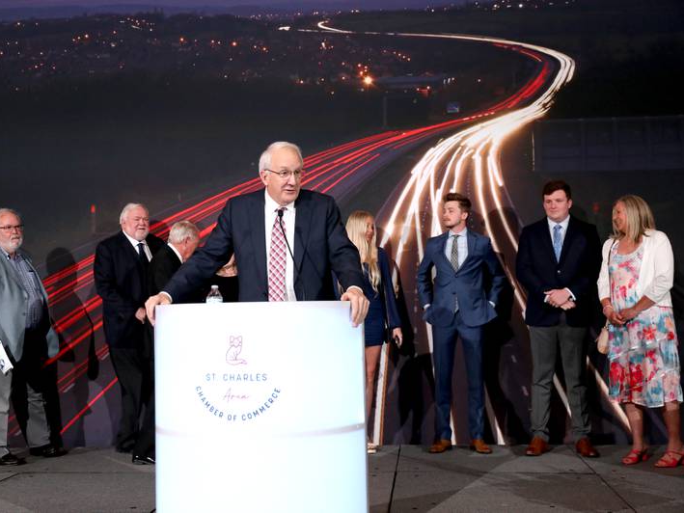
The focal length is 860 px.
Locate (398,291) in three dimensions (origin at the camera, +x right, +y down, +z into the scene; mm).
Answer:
(455, 282, 6860)

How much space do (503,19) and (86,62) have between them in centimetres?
361

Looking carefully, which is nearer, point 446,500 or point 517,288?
point 446,500

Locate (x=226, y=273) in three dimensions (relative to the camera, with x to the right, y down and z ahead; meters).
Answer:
(-0.80, 0.12, 5.92)

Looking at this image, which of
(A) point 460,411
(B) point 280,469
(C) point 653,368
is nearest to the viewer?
(B) point 280,469

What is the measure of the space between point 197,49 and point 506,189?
2.93m

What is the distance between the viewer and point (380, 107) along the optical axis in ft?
24.1

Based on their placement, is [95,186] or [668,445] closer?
[668,445]

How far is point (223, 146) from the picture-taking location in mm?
7276

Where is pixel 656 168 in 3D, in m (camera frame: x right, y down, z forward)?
(2.51, -0.70, 6.86)

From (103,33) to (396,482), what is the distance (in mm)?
4753

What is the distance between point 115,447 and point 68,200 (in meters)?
2.15

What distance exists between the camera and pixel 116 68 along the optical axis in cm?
747

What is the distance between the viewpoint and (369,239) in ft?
20.3

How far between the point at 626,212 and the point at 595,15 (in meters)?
2.19

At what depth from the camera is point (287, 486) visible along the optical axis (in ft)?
9.29

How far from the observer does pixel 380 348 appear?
6.22m

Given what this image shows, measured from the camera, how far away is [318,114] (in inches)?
289

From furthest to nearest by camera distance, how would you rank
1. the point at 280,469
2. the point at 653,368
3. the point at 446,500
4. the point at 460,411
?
the point at 460,411, the point at 653,368, the point at 446,500, the point at 280,469

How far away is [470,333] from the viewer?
6.11 metres

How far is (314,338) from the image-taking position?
9.37 ft

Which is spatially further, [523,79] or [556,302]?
[523,79]

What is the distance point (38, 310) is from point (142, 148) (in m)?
1.72
